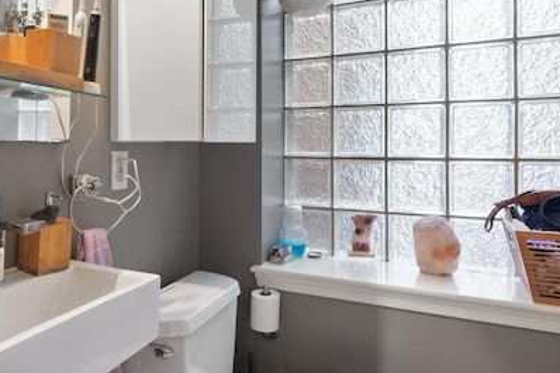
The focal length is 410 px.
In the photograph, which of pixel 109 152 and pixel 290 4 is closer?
pixel 109 152

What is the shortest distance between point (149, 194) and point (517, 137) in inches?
48.0

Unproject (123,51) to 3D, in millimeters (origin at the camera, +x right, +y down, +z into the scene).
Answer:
(-451, -387, 1090)

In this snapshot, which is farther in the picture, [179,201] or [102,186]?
[179,201]

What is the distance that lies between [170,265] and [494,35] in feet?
4.42

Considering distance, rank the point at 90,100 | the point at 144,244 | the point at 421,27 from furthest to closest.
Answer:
the point at 421,27 → the point at 144,244 → the point at 90,100

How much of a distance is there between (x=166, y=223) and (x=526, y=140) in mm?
1219

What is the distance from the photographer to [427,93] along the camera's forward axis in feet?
5.03

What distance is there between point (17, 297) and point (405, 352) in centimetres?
112

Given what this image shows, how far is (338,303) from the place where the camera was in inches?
56.4

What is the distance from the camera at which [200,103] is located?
3.49 ft

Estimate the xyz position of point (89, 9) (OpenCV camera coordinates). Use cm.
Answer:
(-52, -48, 101)

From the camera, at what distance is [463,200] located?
1531mm

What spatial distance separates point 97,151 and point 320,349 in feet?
3.24

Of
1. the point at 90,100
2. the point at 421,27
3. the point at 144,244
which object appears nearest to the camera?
the point at 90,100

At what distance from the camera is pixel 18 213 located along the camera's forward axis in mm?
877

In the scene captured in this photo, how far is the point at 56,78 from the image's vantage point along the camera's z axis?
764mm

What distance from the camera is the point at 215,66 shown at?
3.64 ft

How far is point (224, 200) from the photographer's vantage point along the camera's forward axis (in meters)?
1.53

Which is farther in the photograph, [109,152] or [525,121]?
[525,121]

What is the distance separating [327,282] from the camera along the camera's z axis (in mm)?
1424

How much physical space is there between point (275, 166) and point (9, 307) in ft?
3.32

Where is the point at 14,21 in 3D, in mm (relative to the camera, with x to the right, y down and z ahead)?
(-594, -369, 813)
